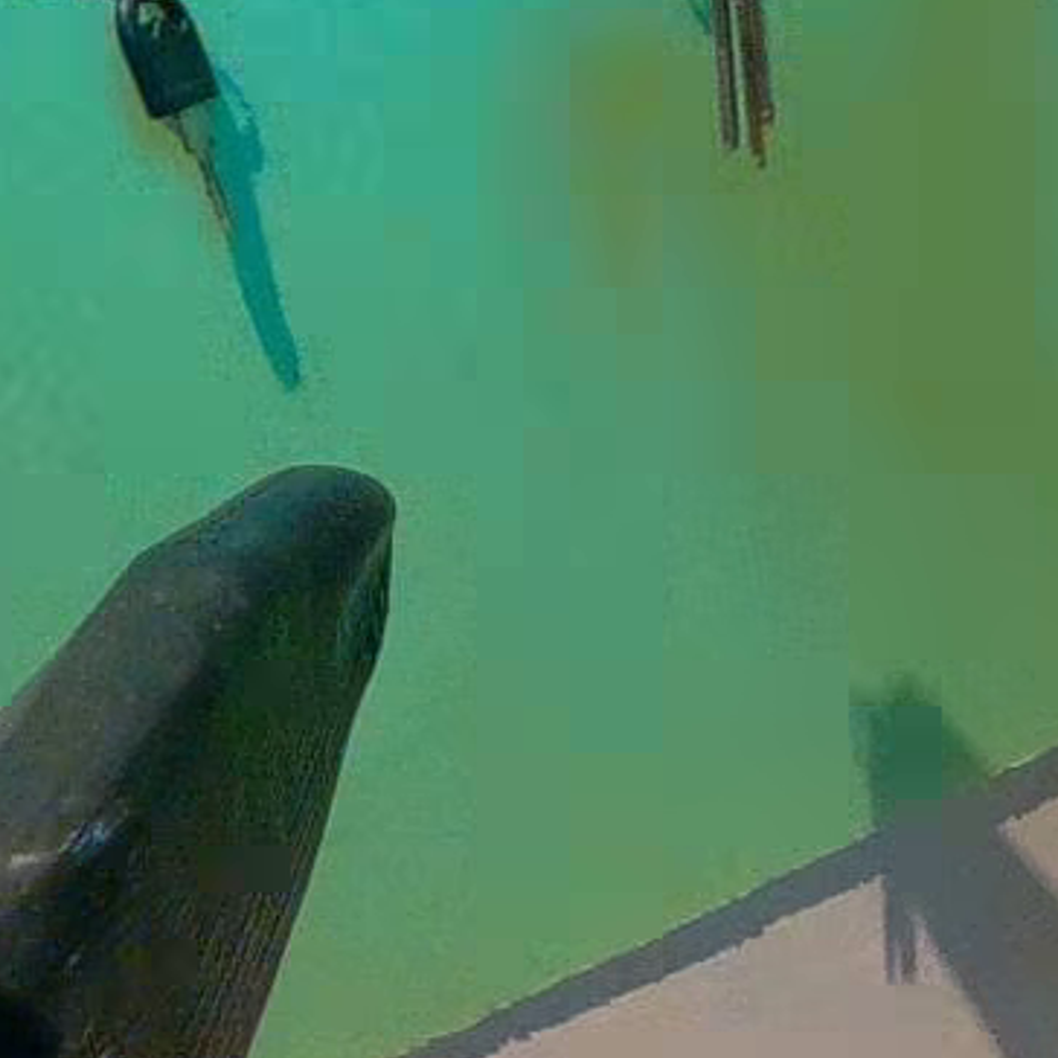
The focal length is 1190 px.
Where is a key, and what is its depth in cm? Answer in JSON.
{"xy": [161, 42], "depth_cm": 20.8}
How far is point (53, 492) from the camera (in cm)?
24.0
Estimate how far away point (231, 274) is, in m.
0.237
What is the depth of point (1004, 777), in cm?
38.2
